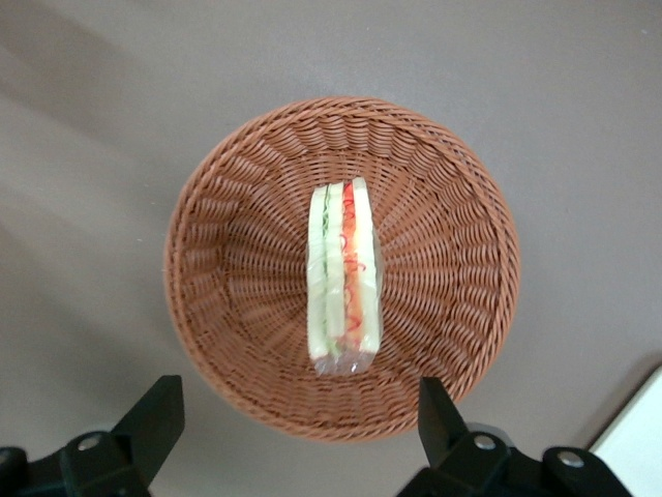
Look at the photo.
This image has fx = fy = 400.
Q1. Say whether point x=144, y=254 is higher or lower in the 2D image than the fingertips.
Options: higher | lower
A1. higher

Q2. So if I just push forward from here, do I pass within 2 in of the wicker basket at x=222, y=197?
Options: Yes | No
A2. No

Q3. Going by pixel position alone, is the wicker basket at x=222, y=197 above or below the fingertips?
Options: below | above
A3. above

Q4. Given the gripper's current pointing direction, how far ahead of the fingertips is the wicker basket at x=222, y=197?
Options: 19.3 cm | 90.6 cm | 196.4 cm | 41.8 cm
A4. 19.3 cm

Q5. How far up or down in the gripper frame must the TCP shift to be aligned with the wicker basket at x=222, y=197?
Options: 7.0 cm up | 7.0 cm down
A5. 7.0 cm up

